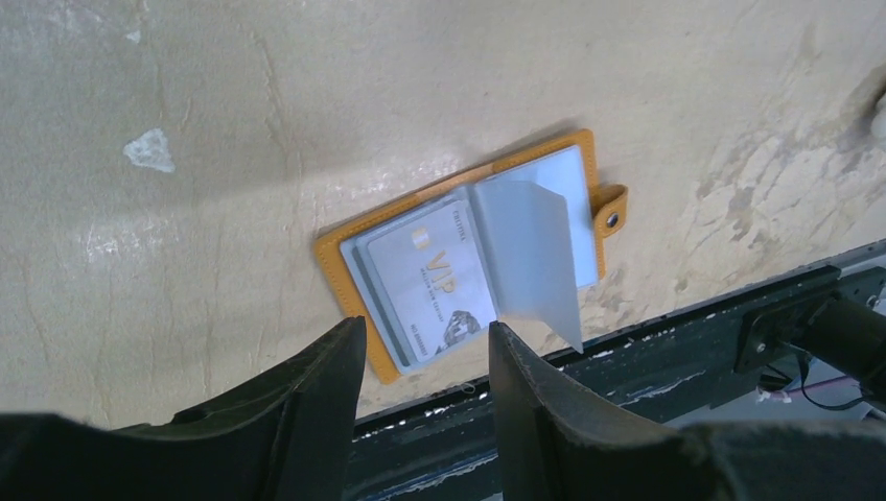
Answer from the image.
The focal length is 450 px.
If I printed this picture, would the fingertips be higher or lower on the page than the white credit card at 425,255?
In the picture, the fingertips appear lower than the white credit card at 425,255.

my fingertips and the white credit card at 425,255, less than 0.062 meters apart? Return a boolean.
false

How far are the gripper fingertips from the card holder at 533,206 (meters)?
Close to 0.106 meters.

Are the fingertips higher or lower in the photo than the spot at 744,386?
In the photo, the fingertips appear higher than the spot at 744,386.

